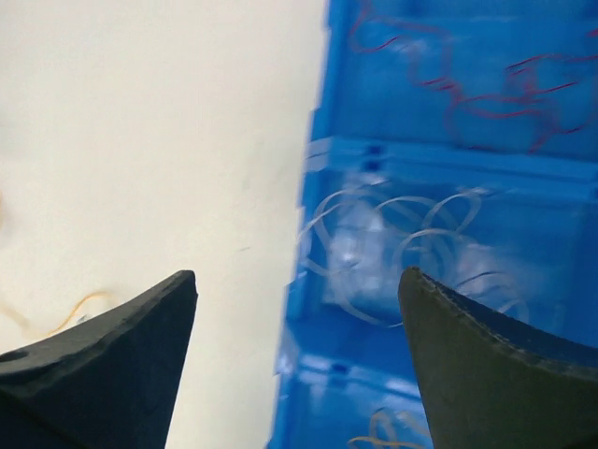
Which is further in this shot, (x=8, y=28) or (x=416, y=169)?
(x=8, y=28)

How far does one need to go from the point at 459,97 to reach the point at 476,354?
0.316m

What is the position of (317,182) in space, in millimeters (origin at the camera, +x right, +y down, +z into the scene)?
(15, -35, 339)

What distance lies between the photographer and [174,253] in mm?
448

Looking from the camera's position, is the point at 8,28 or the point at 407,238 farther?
the point at 8,28

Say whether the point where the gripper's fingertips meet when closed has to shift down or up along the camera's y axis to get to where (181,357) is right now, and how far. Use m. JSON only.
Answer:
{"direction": "down", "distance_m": 0.024}

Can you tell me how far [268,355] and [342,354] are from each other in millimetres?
137

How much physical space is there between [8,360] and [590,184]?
0.280 meters

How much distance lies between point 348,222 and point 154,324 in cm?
29.0

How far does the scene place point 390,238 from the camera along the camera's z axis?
1.218ft

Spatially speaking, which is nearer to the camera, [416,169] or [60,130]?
[416,169]

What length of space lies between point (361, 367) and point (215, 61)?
334 mm

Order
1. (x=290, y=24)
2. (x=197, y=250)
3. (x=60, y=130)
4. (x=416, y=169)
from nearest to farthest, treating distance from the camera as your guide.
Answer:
(x=416, y=169) < (x=290, y=24) < (x=197, y=250) < (x=60, y=130)

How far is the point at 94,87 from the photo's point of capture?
0.476 m

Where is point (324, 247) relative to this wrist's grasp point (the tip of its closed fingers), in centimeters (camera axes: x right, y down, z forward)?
(2.5, 0.3, 23.4)

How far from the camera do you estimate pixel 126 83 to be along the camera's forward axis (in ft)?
1.513

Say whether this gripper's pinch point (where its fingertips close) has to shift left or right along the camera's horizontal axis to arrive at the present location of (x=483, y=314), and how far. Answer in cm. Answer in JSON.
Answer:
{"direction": "right", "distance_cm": 4.6}

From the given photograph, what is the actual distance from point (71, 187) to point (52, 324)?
175 mm

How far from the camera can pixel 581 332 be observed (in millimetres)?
286

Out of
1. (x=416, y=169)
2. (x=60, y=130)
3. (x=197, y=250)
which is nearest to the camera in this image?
(x=416, y=169)

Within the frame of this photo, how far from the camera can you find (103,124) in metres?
0.473

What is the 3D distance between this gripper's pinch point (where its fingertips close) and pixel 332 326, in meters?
0.218

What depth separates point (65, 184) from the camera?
19.43 inches

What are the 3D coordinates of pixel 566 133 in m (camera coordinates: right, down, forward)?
(0.218, -0.074, 0.325)

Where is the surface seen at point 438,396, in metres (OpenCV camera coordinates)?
(0.038, 0.046, 0.108)

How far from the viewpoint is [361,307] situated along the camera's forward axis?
1.257 feet

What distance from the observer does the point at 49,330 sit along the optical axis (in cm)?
50.9
